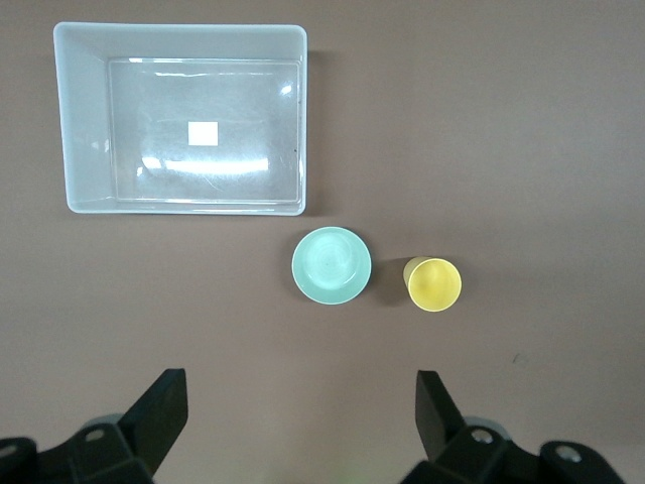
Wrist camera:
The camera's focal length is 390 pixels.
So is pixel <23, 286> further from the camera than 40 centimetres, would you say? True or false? True
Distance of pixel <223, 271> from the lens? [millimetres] 630 millimetres
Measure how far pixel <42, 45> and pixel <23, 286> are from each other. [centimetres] 37.4 centimetres
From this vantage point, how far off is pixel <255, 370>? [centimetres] 65.4 centimetres
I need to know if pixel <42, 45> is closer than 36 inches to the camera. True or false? True
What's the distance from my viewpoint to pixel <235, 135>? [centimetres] 60.0 centimetres
